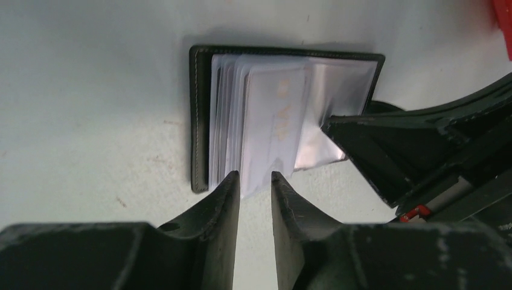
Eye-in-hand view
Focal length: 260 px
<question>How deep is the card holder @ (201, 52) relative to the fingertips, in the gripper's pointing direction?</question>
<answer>53 millimetres.</answer>
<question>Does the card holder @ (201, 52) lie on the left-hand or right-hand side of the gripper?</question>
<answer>Left.</answer>
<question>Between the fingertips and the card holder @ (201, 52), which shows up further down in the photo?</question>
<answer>The fingertips.</answer>
